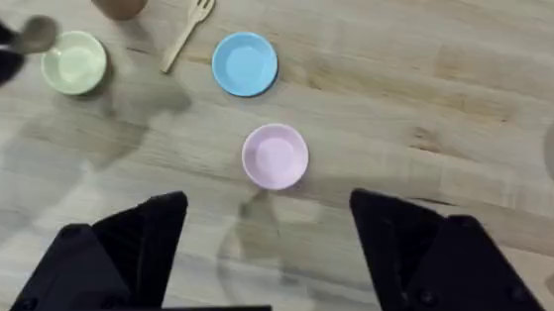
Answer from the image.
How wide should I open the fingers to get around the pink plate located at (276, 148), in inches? 3.1 inches
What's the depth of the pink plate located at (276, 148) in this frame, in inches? 17.0 inches or so.
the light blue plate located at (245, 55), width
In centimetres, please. Approximately 7.7 centimetres.
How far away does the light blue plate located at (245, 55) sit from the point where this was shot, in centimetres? About 44.1 centimetres.
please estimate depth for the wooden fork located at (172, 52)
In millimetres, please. Roughly 445 millimetres from the viewpoint.
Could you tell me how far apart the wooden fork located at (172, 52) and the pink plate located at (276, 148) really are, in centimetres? It's about 17.3 centimetres.
